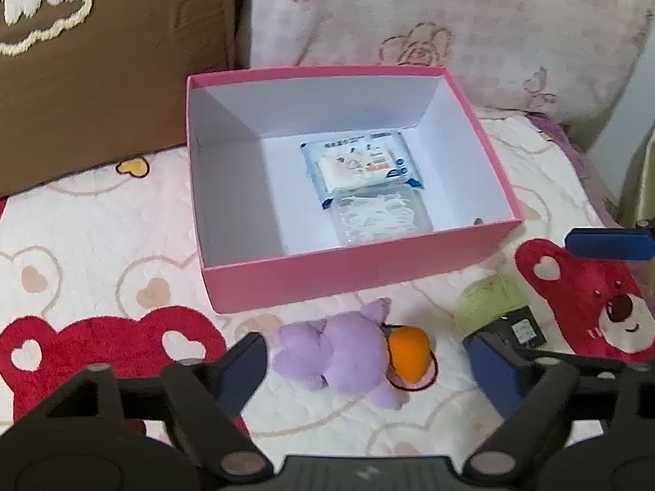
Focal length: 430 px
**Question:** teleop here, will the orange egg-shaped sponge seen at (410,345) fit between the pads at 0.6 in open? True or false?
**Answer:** False

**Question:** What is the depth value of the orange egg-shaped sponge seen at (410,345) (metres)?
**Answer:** Approximately 0.372 m

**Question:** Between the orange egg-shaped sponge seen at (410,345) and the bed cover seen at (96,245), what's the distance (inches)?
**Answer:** Approximately 12.7 in

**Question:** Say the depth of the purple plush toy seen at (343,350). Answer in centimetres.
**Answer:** Approximately 35.2 cm

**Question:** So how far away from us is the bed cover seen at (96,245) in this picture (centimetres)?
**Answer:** Approximately 36.6 cm

